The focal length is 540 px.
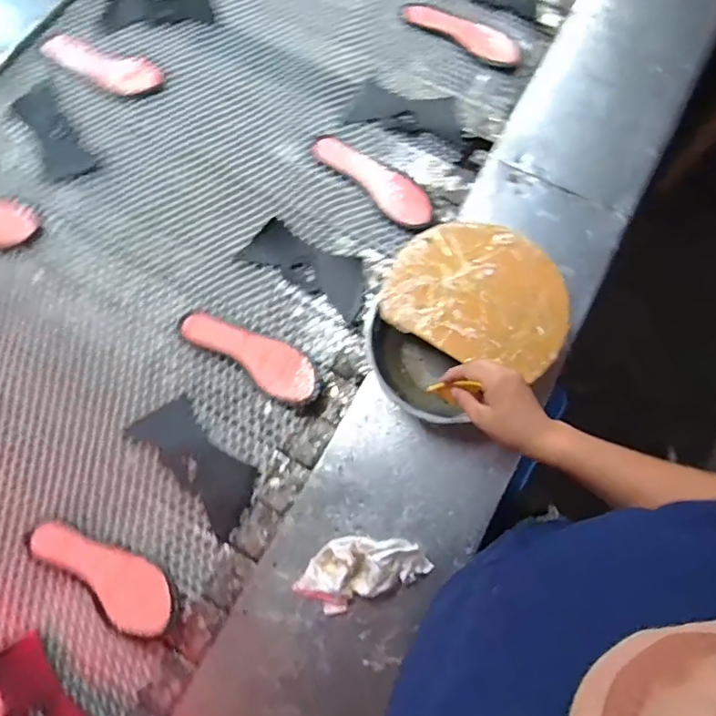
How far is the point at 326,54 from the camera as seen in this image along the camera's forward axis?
93.7 cm

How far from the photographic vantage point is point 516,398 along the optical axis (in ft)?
1.77

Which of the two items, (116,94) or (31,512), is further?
(116,94)

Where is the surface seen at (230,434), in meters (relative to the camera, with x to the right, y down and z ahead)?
(-0.167, 0.103, 0.792)

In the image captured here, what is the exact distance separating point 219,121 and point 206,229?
208mm

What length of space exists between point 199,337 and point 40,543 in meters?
0.32

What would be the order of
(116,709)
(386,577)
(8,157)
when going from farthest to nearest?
(8,157), (116,709), (386,577)

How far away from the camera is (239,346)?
0.80 m

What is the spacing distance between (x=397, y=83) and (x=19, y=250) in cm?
66.2

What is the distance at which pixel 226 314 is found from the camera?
0.83 m

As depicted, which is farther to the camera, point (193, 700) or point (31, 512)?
point (31, 512)

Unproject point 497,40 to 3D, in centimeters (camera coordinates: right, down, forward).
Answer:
(25.2, -56.9, 89.4)

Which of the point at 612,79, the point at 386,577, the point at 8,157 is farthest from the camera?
the point at 8,157

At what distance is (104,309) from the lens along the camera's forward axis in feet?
2.89

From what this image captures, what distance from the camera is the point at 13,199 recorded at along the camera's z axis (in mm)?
933

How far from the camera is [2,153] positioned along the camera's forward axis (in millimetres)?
953

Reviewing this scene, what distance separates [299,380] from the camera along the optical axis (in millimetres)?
780

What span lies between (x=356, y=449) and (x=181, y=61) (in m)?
0.77

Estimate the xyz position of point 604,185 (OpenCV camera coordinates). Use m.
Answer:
(0.390, -0.272, 0.779)

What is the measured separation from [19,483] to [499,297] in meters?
0.70

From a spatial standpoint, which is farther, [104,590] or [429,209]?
[429,209]

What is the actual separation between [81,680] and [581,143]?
1.02 m

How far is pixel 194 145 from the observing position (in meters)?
0.93
